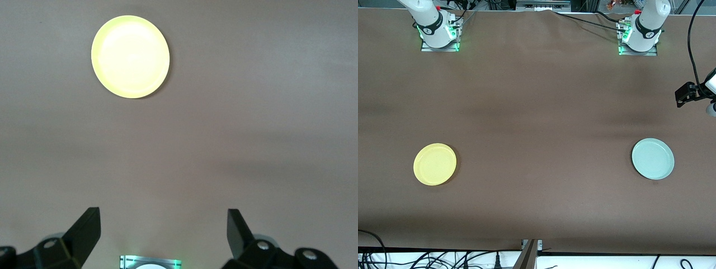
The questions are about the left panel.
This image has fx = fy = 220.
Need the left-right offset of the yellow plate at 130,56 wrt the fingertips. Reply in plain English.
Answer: It comes to 10.6 centimetres left.
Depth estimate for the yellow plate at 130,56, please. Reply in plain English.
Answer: Roughly 51.9 centimetres from the viewpoint.
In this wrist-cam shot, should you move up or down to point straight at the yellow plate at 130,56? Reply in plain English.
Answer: It's up.
